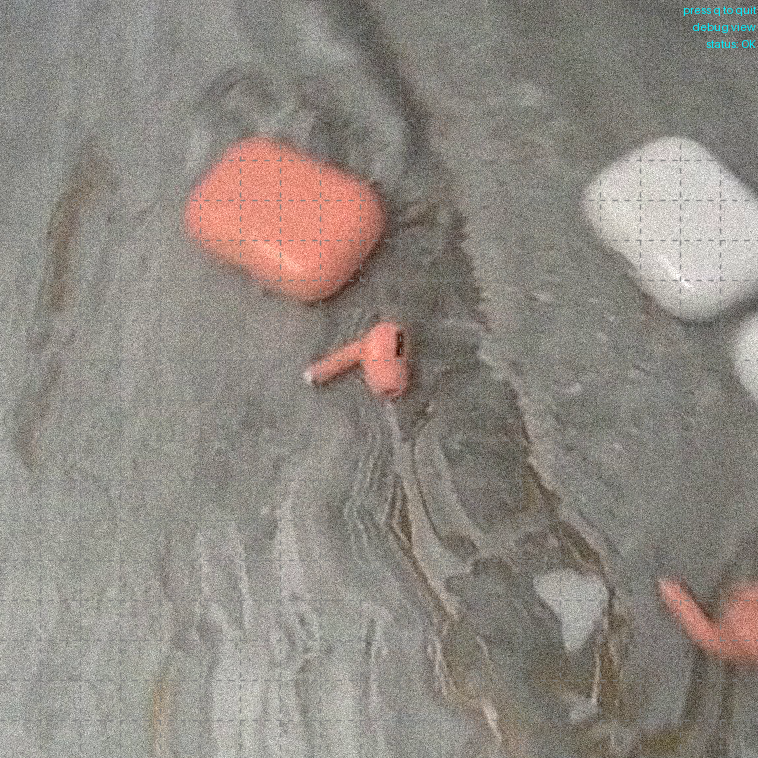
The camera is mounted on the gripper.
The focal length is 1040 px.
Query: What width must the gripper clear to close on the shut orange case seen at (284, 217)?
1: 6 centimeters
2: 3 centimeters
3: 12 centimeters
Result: 1
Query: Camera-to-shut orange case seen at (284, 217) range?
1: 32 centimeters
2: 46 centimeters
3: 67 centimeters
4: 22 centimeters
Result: 1
